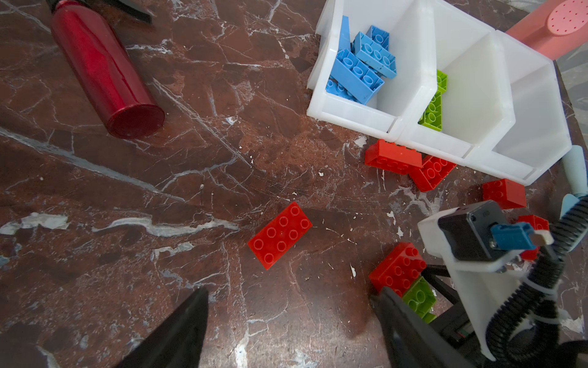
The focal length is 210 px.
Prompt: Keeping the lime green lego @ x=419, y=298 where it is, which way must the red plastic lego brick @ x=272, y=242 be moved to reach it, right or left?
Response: right

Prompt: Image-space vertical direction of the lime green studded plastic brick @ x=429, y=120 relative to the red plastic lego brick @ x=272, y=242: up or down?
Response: up

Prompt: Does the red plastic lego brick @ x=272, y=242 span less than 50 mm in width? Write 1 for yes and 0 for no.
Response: 1

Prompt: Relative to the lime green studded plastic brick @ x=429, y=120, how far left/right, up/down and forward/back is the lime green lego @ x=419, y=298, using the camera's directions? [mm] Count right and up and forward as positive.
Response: (-44, -213, -49)

